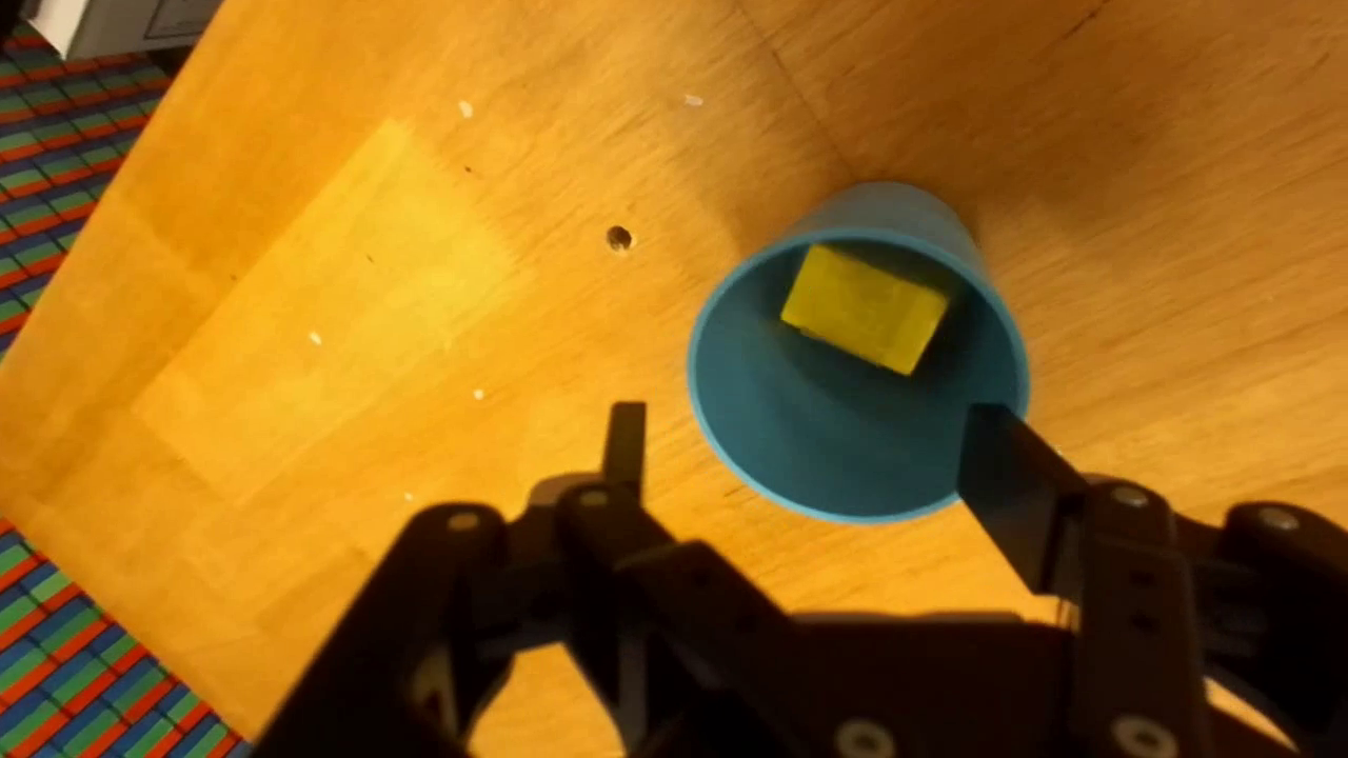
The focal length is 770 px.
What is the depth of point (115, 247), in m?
0.374
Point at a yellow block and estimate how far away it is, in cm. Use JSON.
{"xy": [866, 308], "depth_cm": 19.4}
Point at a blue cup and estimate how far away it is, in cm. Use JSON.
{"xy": [844, 459], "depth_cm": 20.1}
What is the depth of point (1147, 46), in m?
0.205
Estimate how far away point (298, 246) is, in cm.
33.6
